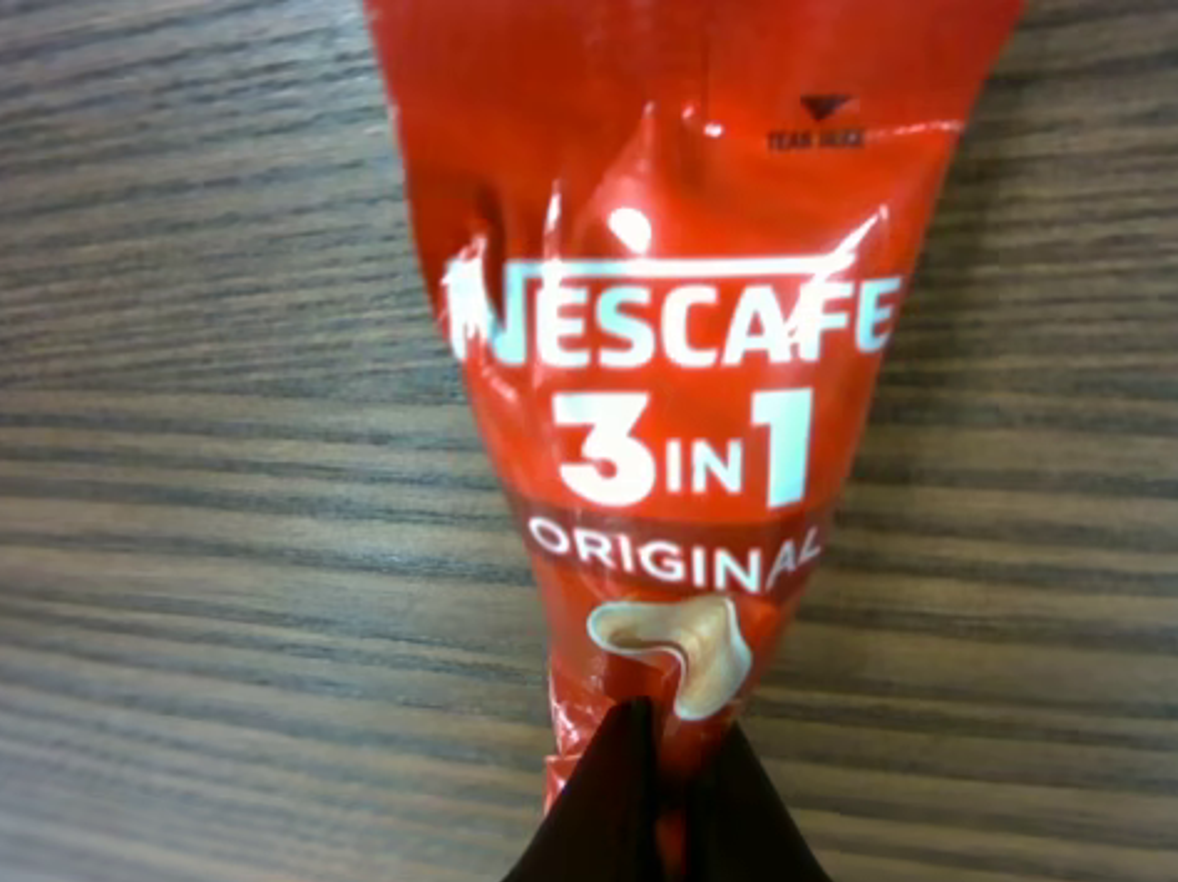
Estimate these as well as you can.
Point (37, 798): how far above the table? approx. 0.0cm
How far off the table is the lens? approx. 6.7cm
